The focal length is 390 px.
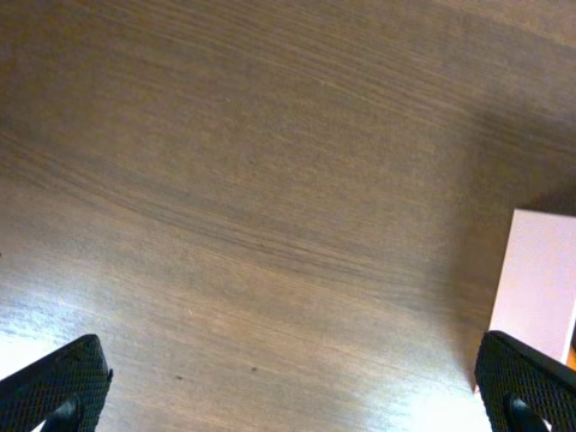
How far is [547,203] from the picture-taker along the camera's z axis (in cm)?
35.8

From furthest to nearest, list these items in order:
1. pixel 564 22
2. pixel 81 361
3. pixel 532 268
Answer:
pixel 564 22, pixel 532 268, pixel 81 361

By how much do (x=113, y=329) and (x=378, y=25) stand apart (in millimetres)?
380

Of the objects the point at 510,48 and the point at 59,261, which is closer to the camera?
the point at 510,48

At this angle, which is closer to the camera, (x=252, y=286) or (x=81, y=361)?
(x=81, y=361)

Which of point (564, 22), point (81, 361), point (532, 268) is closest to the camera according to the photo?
point (81, 361)

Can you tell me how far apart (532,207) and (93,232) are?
0.416 metres

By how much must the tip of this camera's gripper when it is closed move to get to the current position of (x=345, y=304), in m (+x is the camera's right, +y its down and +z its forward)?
(0.054, 0.050, 0.277)

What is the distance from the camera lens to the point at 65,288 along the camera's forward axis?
379 millimetres

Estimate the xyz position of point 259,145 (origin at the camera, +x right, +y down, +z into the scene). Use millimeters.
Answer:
(-26, -65, 362)

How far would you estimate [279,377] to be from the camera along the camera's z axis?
38.0 cm

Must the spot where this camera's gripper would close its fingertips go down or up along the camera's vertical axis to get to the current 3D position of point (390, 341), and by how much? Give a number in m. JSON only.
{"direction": "down", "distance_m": 0.087}

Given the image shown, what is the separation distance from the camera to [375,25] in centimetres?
35.0

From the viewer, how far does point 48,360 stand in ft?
0.256

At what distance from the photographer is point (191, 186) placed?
36.7 cm

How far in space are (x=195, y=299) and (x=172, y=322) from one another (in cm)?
3.2

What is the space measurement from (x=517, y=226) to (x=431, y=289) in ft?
0.320

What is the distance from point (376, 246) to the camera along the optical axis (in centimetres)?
36.6

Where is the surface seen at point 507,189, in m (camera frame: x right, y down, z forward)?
(0.205, -0.025, 0.358)

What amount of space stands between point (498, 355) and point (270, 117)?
1.005 ft

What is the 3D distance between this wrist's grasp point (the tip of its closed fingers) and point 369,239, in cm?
28.1

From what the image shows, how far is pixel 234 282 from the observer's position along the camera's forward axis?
1.225 feet

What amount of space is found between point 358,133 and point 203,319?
23.0cm

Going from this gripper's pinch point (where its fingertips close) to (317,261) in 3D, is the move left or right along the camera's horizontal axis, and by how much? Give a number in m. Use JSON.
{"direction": "right", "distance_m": 0.027}

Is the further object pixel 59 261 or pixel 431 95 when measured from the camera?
pixel 59 261

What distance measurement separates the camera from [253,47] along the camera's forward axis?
35.5 cm

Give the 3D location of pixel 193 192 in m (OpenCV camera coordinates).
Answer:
(-0.088, -0.022, 0.367)
